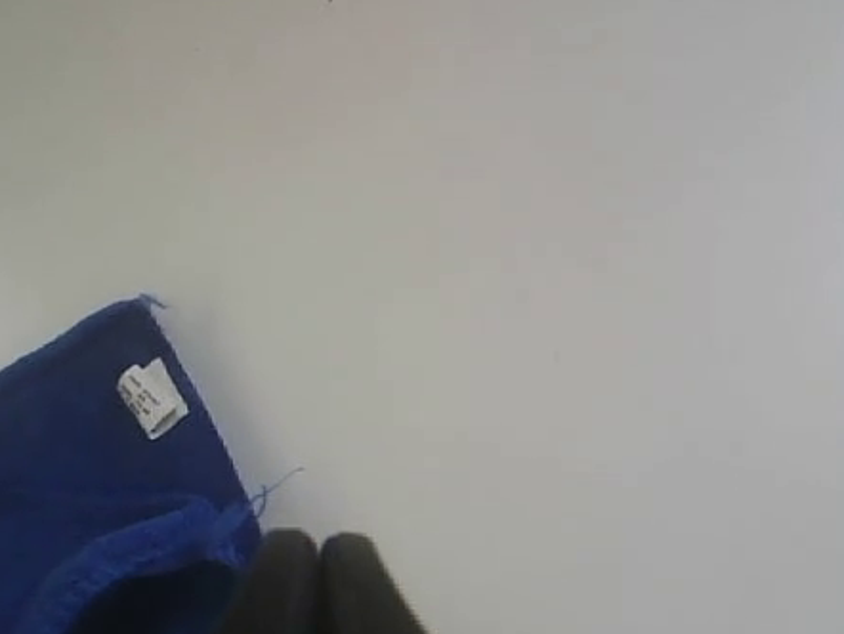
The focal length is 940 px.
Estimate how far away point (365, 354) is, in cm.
34.8
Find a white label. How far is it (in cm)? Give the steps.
Location: (149, 394)
Edge pixels: (132, 410), (172, 384)
Size in pixels = √((172 − 132)² + (410 − 384)²) = 48 px
True size ≈ 1.7 cm
Depth = focal length × true size ÷ size in pixels = 940 × 1.7 ÷ 48 = 33.3 cm
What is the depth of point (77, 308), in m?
0.383
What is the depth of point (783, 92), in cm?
36.2
